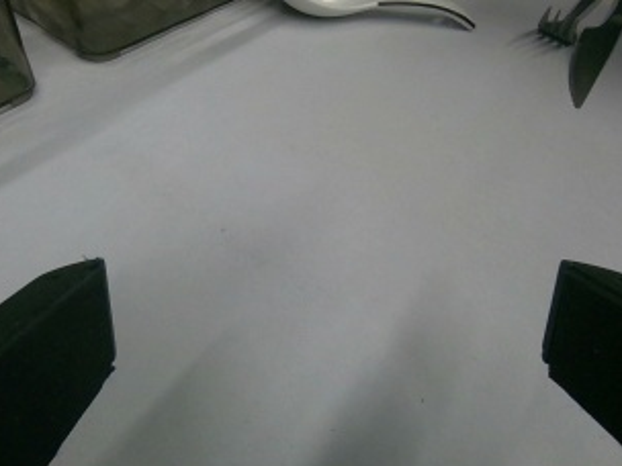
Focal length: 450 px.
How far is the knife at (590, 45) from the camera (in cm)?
27.8
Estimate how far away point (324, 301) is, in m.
0.14
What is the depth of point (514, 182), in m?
0.19
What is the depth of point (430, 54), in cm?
24.4
